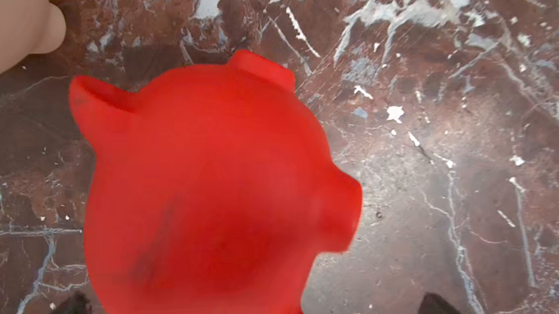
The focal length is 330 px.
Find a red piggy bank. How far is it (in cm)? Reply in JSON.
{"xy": [221, 196], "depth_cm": 10.5}
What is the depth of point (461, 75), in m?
0.194
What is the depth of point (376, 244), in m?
0.212
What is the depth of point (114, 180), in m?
0.113
